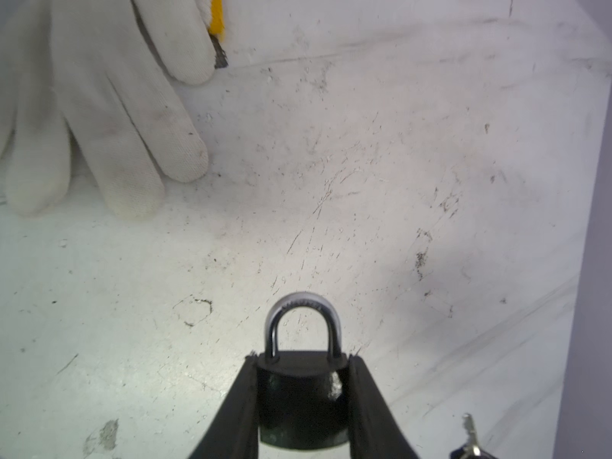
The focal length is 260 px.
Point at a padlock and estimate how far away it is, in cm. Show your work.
Pixel: (302, 378)
Endpoints: (257, 371), (347, 370)
Apparent span = √((347 - 257)² + (371 - 370)²) = 90 px
Actual span ≈ 3.0 cm
Distance from the camera = focal length · actual span / apparent span = 260 · 3.0 / 90 = 8.7 cm
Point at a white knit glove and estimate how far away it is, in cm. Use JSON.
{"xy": [114, 96], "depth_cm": 14.7}
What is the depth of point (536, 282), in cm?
35.7
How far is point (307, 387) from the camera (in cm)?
8.3
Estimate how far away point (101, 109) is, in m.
0.14
